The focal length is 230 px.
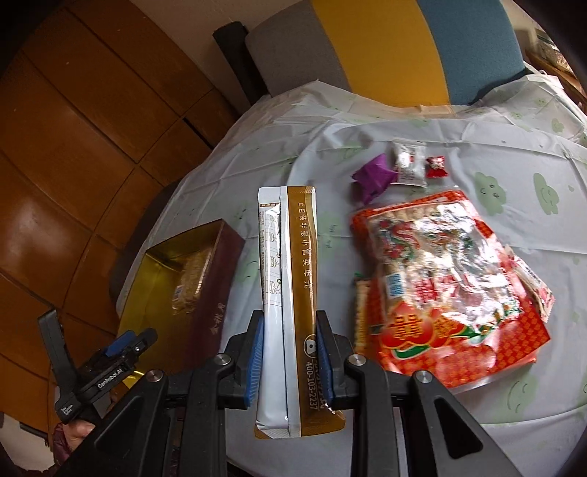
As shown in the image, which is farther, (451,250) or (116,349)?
(116,349)

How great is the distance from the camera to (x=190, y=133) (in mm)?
1063

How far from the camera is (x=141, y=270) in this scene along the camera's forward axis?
421mm

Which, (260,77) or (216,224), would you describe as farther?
(260,77)

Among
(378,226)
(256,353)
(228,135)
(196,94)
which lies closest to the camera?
(256,353)

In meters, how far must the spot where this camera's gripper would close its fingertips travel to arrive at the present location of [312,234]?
0.051

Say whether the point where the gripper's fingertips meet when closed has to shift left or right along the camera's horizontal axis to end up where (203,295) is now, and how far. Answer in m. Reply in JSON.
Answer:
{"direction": "left", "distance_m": 0.099}

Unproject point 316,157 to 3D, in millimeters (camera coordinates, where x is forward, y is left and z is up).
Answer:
(346, -47, 164)

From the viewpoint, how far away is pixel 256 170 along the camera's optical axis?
43.6cm

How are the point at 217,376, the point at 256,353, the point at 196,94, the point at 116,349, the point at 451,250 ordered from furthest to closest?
the point at 196,94 → the point at 116,349 → the point at 451,250 → the point at 256,353 → the point at 217,376

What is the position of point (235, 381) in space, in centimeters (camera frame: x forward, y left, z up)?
(7.1, 1.9, -4.5)

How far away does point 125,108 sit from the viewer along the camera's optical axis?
717 mm

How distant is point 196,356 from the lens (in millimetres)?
221

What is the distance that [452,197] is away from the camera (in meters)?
0.192

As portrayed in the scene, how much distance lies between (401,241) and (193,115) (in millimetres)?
1357

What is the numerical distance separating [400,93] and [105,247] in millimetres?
1358

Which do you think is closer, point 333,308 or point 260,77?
point 333,308

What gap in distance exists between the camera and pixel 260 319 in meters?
0.110

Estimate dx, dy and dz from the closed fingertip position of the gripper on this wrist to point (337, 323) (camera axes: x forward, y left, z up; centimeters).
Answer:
(7.4, -4.6, -2.7)

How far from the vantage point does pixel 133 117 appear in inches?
30.30

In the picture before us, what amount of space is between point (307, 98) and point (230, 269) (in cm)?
60.8

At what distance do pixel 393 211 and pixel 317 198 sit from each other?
116mm

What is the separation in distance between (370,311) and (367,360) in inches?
4.04

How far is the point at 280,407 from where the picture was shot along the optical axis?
0.291 feet

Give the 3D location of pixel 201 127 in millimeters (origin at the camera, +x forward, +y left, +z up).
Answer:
(1110, 513, 764)

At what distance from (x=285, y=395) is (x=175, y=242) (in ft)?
1.231

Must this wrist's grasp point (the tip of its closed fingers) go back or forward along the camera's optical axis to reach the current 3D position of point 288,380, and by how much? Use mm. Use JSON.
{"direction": "back", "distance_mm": 33}
